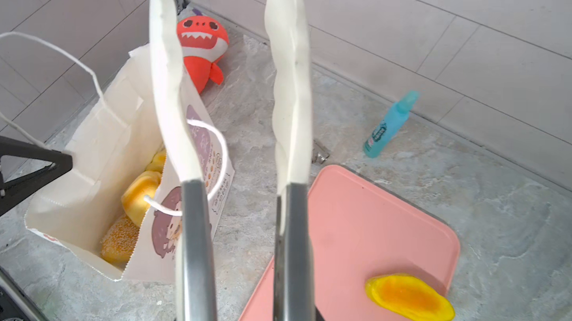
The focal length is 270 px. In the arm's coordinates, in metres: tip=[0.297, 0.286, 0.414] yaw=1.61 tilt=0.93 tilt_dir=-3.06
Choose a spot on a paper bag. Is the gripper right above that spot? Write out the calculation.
Paper bag: pixel (75, 207)
Going straight down, the gripper lands at: (258, 311)
Error right in the picture: about -0.205 m
Error up in the picture: about 0.103 m
Picture right, in the arm's axes = (cos(yaw), sin(yaw)) = (cos(1.61), sin(1.61)) = (-0.039, 0.999)
Picture up, in the arm's axes = (-sin(yaw), cos(yaw)) = (-0.999, -0.039)
Move = error right * picture right + error up * picture up = -0.205 * (-0.039, 0.999) + 0.103 * (-0.999, -0.039) = (-0.095, -0.209) m
Target = tip + move = (0.297, 0.286) + (-0.095, -0.209) = (0.202, 0.077) m
Length of the move = sqrt((-0.095)^2 + (-0.209)^2) = 0.230 m
Lined up (within 0.02 m)? 0.230 >= 0.02, so no
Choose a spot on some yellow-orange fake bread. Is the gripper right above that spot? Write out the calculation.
Yellow-orange fake bread: pixel (144, 186)
Going straight down, the gripper lands at: (258, 311)
Error right in the picture: about -0.149 m
Error up in the picture: about 0.145 m
Picture right, in the arm's axes = (cos(yaw), sin(yaw)) = (cos(1.61), sin(1.61)) = (-0.039, 0.999)
Picture up, in the arm's axes = (-sin(yaw), cos(yaw)) = (-0.999, -0.039)
Move = error right * picture right + error up * picture up = -0.149 * (-0.039, 0.999) + 0.145 * (-0.999, -0.039) = (-0.139, -0.155) m
Target = tip + move = (0.297, 0.286) + (-0.139, -0.155) = (0.158, 0.131) m
Length of the move = sqrt((-0.139)^2 + (-0.155)^2) = 0.208 m
Lined up (within 0.02 m)? 0.208 >= 0.02, so no
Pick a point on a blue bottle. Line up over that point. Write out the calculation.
Blue bottle: pixel (396, 117)
Going straight down, the gripper lands at: (258, 311)
Error right in the picture: about 0.234 m
Error up in the picture: about 0.262 m
Picture right, in the arm's axes = (cos(yaw), sin(yaw)) = (cos(1.61), sin(1.61)) = (-0.039, 0.999)
Picture up, in the arm's axes = (-sin(yaw), cos(yaw)) = (-0.999, -0.039)
Move = error right * picture right + error up * picture up = 0.234 * (-0.039, 0.999) + 0.262 * (-0.999, -0.039) = (-0.271, 0.224) m
Target = tip + move = (0.297, 0.286) + (-0.271, 0.224) = (0.026, 0.510) m
Length of the move = sqrt((-0.271)^2 + 0.224^2) = 0.352 m
Lined up before the move (within 0.02 m)? 0.352 >= 0.02, so no
